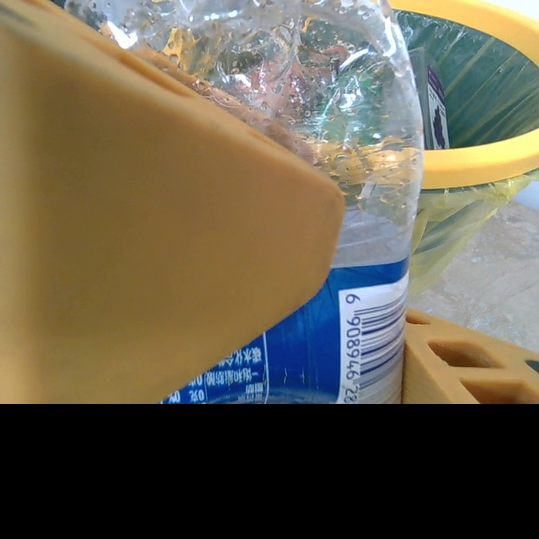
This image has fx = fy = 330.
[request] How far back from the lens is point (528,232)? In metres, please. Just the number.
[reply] 0.494
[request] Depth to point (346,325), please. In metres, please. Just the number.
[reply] 0.056
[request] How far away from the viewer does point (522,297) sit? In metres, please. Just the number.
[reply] 0.422
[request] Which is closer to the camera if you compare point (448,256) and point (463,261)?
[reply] point (448,256)
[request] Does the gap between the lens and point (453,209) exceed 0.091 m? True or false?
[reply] True.
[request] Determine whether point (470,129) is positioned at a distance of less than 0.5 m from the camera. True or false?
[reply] True.
